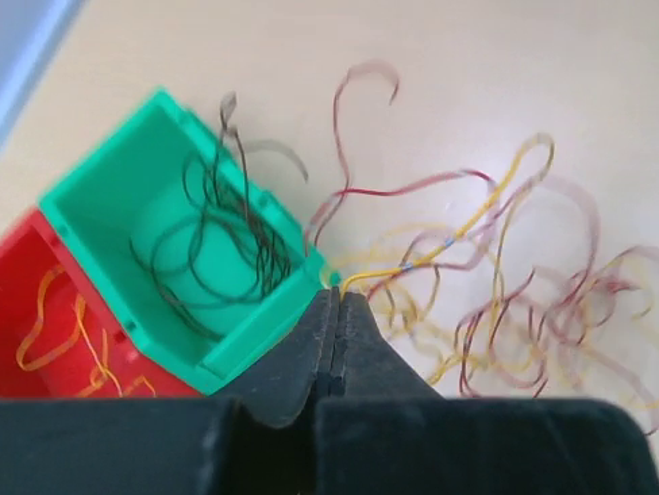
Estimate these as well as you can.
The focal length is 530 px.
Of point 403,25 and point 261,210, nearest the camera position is point 261,210.
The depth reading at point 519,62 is 398 millimeters.
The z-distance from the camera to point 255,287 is 398 millimeters.
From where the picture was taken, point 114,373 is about 415 millimeters away.
